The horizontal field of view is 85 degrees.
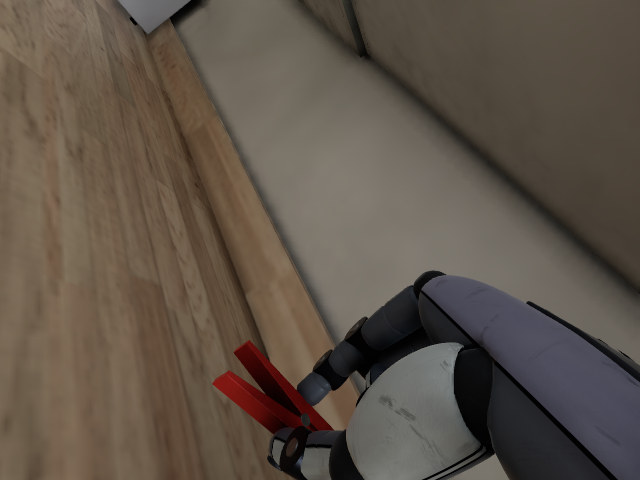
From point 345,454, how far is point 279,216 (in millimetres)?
567

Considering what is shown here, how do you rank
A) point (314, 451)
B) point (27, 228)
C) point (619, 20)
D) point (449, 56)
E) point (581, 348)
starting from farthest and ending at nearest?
point (449, 56) → point (27, 228) → point (619, 20) → point (314, 451) → point (581, 348)

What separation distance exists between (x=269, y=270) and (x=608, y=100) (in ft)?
1.523

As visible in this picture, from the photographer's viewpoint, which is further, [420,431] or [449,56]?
[449,56]

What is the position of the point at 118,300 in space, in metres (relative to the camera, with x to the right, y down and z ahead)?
(-0.185, 0.055, 0.319)

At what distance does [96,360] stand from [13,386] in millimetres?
60

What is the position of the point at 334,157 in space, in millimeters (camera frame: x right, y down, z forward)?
(27, -153, 647)

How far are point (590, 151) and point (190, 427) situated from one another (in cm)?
44.4

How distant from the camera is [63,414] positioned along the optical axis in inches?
8.59

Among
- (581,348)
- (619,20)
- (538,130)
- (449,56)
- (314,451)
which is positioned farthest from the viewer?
(449,56)

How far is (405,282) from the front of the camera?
1.649 feet

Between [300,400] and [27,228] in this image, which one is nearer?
[300,400]

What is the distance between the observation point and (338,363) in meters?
0.142

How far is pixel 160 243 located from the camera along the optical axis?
44.4 centimetres

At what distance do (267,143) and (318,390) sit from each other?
653 mm

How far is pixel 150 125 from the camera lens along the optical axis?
0.675 meters

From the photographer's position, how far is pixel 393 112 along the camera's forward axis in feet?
2.088

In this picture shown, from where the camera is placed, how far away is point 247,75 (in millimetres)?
857

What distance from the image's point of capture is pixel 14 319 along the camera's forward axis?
227mm

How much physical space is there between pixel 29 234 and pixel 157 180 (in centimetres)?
29.0

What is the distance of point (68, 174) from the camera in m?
0.365

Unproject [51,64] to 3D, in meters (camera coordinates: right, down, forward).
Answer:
(-0.366, -0.239, 0.474)

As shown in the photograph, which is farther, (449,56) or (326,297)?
(326,297)
